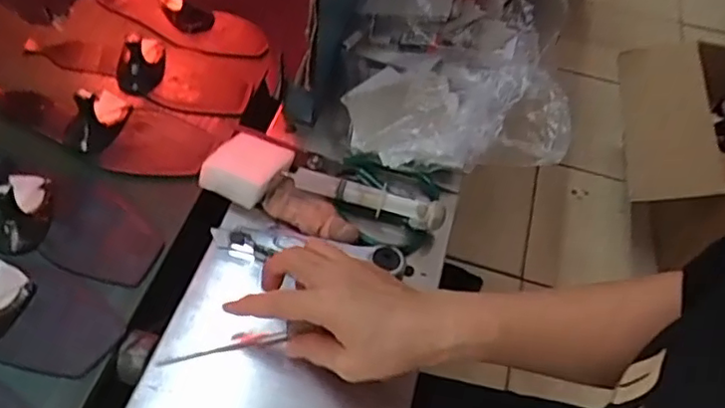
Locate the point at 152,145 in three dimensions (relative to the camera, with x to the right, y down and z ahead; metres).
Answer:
(-0.211, -0.059, 0.622)

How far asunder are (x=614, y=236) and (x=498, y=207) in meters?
0.496

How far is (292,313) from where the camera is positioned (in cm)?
44.8

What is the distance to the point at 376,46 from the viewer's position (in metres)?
0.669

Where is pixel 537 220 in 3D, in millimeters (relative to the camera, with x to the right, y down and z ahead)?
(482, 45, 1775)

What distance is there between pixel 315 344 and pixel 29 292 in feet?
0.808

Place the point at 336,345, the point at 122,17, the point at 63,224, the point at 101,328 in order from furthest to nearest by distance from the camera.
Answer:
1. the point at 122,17
2. the point at 63,224
3. the point at 101,328
4. the point at 336,345

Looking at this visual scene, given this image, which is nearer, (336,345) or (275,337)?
(336,345)

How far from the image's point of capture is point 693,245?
1530mm

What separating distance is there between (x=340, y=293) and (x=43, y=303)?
0.253 metres

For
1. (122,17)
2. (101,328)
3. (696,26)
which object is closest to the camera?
(101,328)

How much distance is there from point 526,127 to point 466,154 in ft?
0.321

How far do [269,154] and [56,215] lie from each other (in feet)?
0.660

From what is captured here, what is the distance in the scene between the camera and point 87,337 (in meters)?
0.491

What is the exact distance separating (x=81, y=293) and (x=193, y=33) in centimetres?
35.1

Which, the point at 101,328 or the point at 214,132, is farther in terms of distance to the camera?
the point at 214,132

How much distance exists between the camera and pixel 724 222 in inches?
57.82

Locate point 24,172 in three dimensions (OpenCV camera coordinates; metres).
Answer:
(-0.319, -0.030, 0.578)

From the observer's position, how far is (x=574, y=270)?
1.797 m

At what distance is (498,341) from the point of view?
0.430m

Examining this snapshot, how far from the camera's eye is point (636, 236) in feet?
5.012

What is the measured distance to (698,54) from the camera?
1.698m
